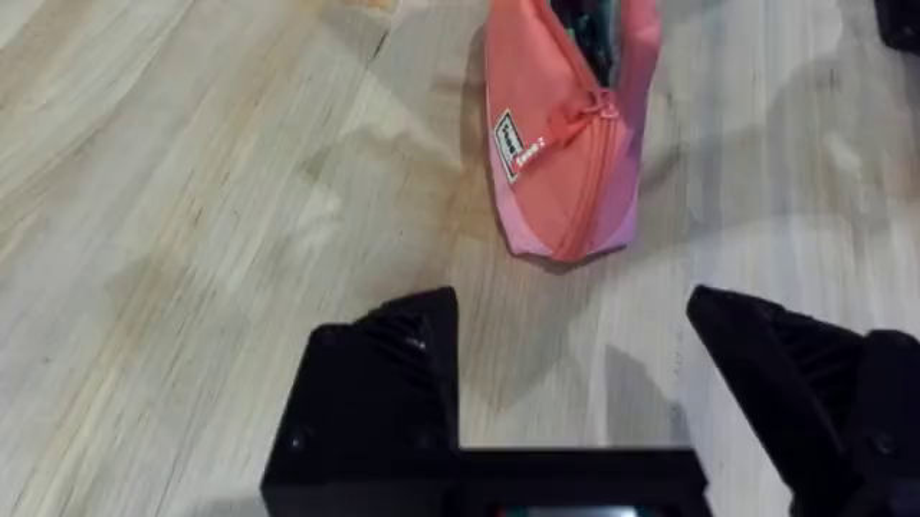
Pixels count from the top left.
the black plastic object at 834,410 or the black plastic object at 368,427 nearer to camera The black plastic object at 368,427 is nearer.
